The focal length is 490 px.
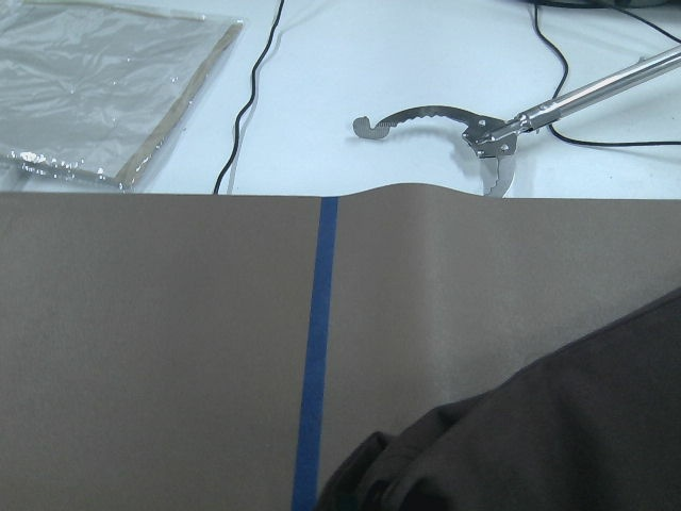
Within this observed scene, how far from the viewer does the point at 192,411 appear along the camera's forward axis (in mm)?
227

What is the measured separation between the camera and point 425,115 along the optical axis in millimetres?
471

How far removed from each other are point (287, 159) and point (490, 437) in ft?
1.10

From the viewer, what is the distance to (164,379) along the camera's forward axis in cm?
23.7

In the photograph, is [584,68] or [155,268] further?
[584,68]

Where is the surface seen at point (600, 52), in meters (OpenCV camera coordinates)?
(0.286, -0.227, 0.544)

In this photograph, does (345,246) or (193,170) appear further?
(193,170)

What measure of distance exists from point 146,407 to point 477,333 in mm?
161

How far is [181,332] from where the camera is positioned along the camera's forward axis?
251mm

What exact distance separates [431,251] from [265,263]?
9.1cm

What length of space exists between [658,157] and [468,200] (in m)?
0.27

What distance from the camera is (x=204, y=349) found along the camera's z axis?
245 millimetres

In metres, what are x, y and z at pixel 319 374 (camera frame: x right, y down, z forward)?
(-0.010, 0.055, 0.234)

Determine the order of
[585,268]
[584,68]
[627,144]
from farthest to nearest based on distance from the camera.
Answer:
[584,68] → [627,144] → [585,268]

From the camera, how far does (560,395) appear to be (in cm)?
21.1

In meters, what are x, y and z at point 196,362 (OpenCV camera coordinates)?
(-0.070, 0.051, 0.241)

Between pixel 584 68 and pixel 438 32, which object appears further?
pixel 438 32

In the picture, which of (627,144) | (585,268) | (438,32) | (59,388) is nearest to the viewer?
(59,388)

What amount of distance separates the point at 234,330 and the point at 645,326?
0.20 metres

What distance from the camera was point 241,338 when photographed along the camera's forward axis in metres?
0.25

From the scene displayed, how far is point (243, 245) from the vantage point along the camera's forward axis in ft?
0.92

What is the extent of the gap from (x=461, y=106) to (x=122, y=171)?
1.089 ft

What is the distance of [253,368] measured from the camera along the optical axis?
9.35 inches
